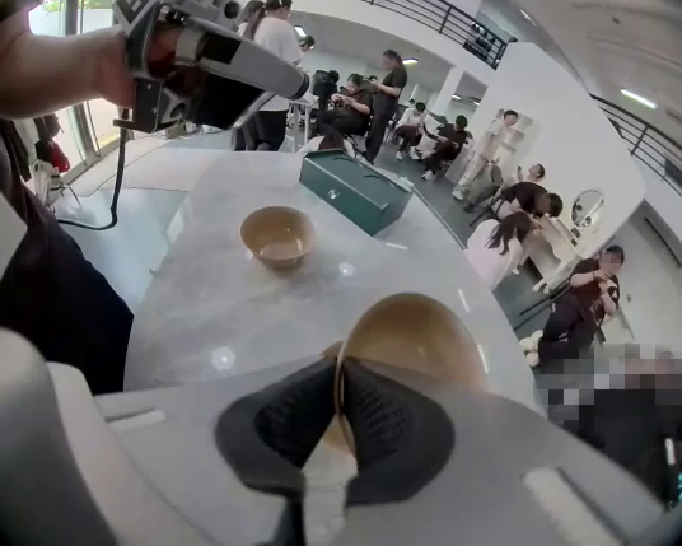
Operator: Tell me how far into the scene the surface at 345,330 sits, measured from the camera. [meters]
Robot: 0.268 meters.
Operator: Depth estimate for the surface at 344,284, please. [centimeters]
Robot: 31.5 centimeters.
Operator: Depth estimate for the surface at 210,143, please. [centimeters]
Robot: 219.6 centimeters.
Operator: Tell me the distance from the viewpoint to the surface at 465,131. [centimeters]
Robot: 274.7 centimeters.
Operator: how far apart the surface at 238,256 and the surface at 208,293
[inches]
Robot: 3.1 inches.
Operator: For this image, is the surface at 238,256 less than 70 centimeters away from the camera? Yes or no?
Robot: Yes.
